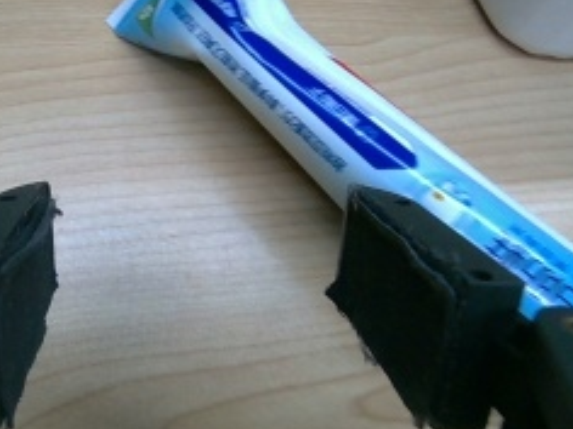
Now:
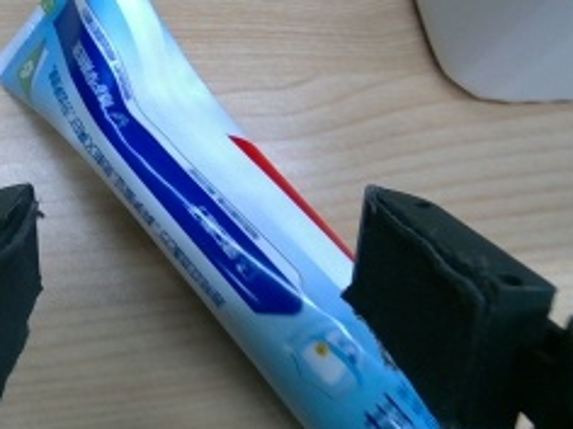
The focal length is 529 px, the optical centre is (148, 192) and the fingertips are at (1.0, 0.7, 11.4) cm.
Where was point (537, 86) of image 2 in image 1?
out of view
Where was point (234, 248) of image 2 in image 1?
[352, 119]
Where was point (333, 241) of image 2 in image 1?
[429, 133]
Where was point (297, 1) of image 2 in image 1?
out of view
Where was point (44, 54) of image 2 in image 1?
out of view
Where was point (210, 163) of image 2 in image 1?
[319, 69]
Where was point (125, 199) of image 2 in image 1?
[249, 91]
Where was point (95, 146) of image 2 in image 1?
[223, 49]
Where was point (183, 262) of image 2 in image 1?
[305, 136]
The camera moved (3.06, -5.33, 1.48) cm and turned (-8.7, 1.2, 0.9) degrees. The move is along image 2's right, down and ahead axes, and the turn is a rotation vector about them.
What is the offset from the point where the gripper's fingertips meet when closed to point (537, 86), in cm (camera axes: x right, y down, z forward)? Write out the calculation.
Same point in image 1: out of view, so can't triangulate
Depth ~ 16.8 cm
Right of the camera = (x - centre x) * depth / focal length = (537 - 148) * 16.8 / 529 = 12.4 cm
Down from the camera = (y - centre y) * depth / focal length = (86 - 192) * 16.8 / 529 = -3.4 cm
From the fingertips = (right, down, depth) - fingertips = (12.4, -3.4, 16.8) - (1.0, 0.7, 11.4) = (11.4, -4.1, 5.4) cm
Between the fingers? no
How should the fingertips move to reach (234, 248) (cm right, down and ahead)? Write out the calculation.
Same point in image 1: (352, 119)
Lens distortion: small
Corrected for the turn = (352, 119) rotated by (8.7, -1.2, -0.9) degrees = (344, 32)
Disparity in y = 32 - 248 = -216 px
Pixels from centre = 32 - 192 = -160 px
Depth = (focal length * move down - pixels from centre * move ahead) / disparity = (529 * (-5.33) - (-160) * 1.48) / (-216) = (-2819.57 - (-236.8)) / (-216) = -2582.77 / (-216) = 12.0 cm
Right of the camera = (x - centre x) * depth / focal length = (234 - 148) * 12.0 / 529 = 2.0 cm
Down from the camera = (y - centre y) * depth / focal length = (248 - 192) * 12.0 / 529 = 1.3 cm
From the fingertips = (right, down, depth) - fingertips = (2.0, 1.3, 12.0) - (1.0, 0.7, 11.4) = (1.0, 0.6, 0.6) cm
Between the fingers? yes
